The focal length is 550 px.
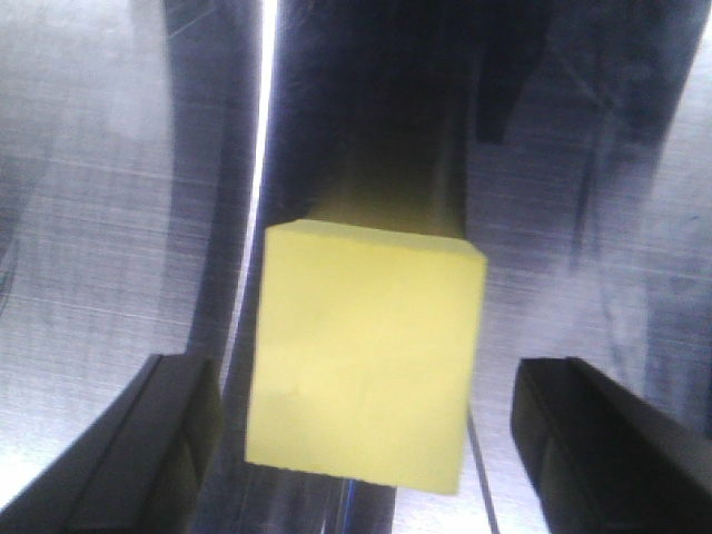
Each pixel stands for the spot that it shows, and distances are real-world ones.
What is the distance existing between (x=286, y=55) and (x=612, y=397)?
153mm

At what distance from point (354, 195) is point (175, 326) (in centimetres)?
8.4

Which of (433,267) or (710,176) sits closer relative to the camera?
(433,267)

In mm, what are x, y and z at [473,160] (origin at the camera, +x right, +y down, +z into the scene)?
(41, -31, 191)

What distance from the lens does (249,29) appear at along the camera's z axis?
19.3 centimetres

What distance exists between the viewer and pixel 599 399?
9.1 centimetres

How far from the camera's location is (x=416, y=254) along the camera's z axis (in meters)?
0.138

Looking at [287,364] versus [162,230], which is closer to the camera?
[287,364]

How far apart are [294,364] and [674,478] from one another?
0.092 meters

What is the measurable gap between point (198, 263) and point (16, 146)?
0.080 meters

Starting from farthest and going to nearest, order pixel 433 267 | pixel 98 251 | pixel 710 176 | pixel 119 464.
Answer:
pixel 98 251 > pixel 710 176 > pixel 433 267 > pixel 119 464

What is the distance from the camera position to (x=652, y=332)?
0.191 m

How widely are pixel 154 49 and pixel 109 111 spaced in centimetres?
2.8

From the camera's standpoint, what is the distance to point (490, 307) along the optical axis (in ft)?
0.643

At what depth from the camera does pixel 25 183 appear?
0.680ft

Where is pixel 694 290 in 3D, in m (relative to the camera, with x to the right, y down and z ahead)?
(0.115, 0.014, 0.188)

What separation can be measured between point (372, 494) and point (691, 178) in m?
0.158

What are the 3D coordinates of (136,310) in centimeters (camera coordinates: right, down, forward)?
(-8.3, 2.3, 20.9)

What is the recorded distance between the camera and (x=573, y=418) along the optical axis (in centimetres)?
8.9

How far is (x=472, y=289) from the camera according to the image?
137mm

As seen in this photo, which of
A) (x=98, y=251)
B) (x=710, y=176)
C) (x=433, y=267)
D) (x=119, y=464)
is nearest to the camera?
(x=119, y=464)

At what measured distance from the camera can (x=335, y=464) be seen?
0.475ft

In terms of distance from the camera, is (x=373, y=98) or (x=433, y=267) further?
(x=373, y=98)
